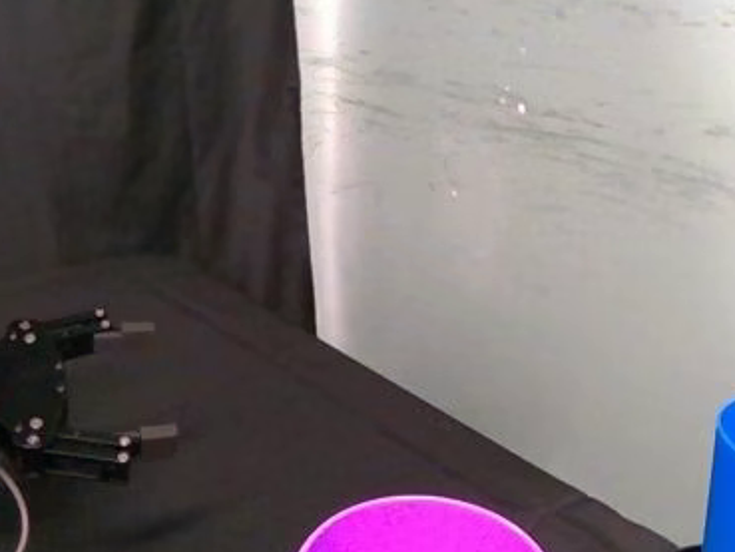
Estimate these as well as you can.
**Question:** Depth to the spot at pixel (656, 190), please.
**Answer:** I'd estimate 76.1 cm.

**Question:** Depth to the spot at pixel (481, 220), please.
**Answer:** I'd estimate 93.8 cm.

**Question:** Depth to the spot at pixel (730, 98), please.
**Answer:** I'd estimate 69.2 cm.

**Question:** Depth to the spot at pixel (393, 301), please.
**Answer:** I'd estimate 109.6 cm.

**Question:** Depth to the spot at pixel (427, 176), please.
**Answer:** I'd estimate 99.2 cm.

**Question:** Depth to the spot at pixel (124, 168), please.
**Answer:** I'd estimate 92.2 cm.

